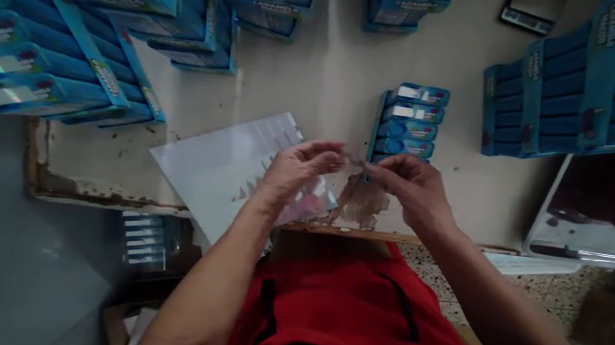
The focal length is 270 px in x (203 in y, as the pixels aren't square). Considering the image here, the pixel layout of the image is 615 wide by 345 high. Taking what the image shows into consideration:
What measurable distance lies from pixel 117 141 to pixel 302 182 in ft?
1.200

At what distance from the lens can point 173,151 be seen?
52.5cm

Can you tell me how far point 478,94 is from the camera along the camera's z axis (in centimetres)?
49.1

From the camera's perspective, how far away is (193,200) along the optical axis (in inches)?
21.03

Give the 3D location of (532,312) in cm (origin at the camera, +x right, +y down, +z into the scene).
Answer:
(23.9, 20.0, 25.2)

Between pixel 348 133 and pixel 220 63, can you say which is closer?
pixel 220 63

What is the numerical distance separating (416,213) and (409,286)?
37.5 centimetres

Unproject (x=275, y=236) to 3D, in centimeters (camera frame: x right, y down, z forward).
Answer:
(-10.5, 29.2, 95.4)

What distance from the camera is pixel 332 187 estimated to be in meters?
0.533

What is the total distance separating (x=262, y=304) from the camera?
46.1cm

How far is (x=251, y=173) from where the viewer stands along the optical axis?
518 millimetres

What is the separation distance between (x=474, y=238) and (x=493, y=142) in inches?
11.08

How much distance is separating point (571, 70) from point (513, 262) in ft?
4.108

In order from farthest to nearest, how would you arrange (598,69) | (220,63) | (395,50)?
(395,50)
(220,63)
(598,69)

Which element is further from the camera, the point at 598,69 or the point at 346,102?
the point at 346,102

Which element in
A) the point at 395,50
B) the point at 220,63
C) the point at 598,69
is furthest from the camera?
the point at 395,50

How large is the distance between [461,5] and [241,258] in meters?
0.630

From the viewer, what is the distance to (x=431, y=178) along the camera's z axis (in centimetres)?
30.4

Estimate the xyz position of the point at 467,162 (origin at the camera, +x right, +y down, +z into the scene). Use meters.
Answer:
(0.323, -0.026, 0.517)

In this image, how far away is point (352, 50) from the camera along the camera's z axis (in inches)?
18.80

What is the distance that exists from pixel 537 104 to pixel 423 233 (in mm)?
320

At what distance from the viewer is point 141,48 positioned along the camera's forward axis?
48.1 cm

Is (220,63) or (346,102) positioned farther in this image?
(346,102)
